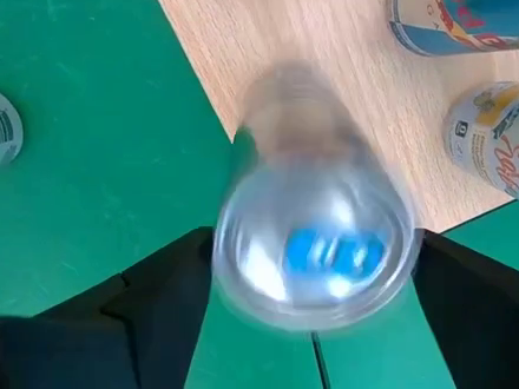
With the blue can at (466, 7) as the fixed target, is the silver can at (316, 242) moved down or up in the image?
up
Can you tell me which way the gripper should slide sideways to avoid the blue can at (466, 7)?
left
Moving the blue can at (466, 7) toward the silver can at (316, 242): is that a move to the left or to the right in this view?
left
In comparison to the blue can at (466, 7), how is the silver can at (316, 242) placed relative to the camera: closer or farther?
closer
